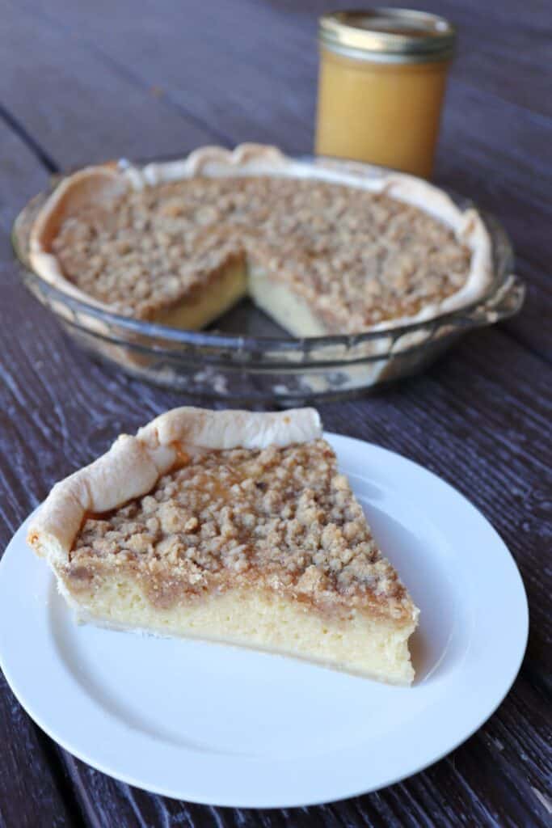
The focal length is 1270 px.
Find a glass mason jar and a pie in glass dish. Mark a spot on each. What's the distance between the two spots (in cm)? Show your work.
Glass mason jar: at (383, 86), depth ≈ 71.0 cm
Pie in glass dish: at (261, 243), depth ≈ 69.0 cm
Gap across the image ≈ 11.3 cm
Depth gap = 71.0 - 69.0 = 2.0 cm
Total distance = √(gap across the image² + depth gap²) = √(11.3² + 2.0²) = 11.5 cm
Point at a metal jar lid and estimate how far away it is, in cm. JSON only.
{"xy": [388, 35], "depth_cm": 69.0}
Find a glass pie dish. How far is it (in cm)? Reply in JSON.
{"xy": [265, 345], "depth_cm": 56.3}
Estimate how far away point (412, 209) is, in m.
0.715
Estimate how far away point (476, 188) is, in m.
0.797
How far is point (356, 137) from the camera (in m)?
0.743
